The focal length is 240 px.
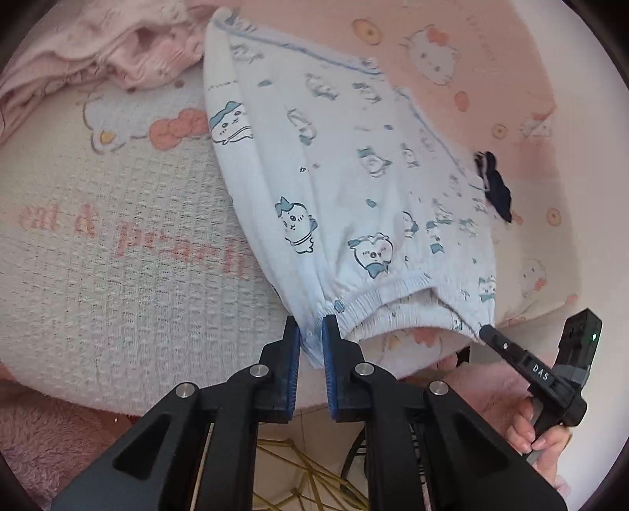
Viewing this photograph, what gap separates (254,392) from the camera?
0.07 m

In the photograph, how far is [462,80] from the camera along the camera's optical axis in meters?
0.40

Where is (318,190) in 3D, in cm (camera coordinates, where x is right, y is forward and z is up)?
(0.5, 18.7, 5.6)

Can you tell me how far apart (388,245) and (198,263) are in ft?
0.51

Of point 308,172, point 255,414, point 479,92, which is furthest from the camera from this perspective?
point 479,92

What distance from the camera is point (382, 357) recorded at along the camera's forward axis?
0.21m

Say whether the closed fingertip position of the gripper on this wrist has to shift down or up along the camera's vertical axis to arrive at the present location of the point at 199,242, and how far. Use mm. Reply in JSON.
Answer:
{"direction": "up", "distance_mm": 47}

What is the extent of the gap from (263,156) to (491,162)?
2.075 ft

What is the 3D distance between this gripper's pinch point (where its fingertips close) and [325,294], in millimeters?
23

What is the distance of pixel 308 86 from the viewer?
0.21 metres

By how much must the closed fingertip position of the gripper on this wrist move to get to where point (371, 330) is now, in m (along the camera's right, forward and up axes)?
(0.043, 0.033, -0.015)

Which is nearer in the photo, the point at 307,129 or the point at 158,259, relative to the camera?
the point at 158,259

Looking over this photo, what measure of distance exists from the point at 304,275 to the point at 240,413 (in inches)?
3.82

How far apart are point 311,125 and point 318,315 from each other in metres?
0.17

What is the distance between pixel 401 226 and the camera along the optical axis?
22.7cm

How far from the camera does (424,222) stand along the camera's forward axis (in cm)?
25.8

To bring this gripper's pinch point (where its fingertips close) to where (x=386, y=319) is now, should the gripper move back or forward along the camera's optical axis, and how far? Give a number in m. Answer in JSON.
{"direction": "forward", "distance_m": 0.042}

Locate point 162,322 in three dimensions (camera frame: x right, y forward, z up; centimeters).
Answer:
(-9.4, 12.8, -3.8)

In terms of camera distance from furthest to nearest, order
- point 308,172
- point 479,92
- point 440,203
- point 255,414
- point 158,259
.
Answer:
1. point 479,92
2. point 440,203
3. point 308,172
4. point 158,259
5. point 255,414

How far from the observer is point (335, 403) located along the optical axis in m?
0.07

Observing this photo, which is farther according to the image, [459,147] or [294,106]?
[459,147]

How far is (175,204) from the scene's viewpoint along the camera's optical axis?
5.66 inches

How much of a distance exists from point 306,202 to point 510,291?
0.60 m

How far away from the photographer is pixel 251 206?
14.9 cm

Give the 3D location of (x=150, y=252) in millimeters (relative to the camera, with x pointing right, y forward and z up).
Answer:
(-103, 130, 5)

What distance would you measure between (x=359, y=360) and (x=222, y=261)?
113 millimetres

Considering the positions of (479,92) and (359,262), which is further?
(479,92)
